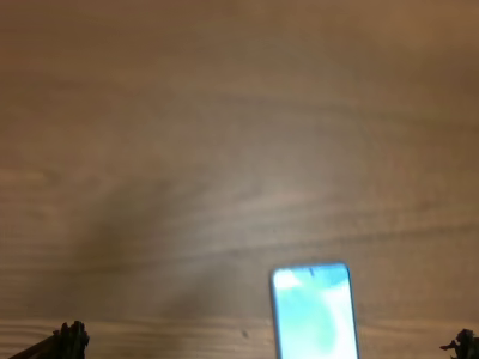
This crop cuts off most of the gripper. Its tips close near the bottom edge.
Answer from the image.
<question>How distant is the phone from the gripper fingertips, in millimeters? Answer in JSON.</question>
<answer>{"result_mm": 276}</answer>
